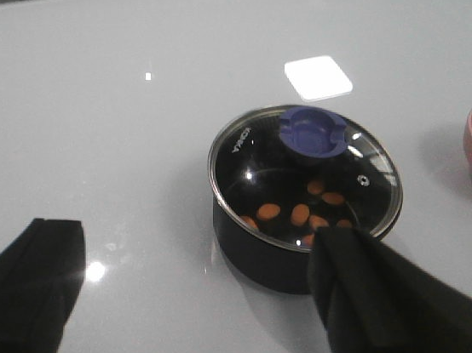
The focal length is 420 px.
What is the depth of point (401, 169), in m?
0.509
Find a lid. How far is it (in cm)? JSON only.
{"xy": [313, 151], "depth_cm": 34.1}
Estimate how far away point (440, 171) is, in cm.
50.8
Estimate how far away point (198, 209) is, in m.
0.463
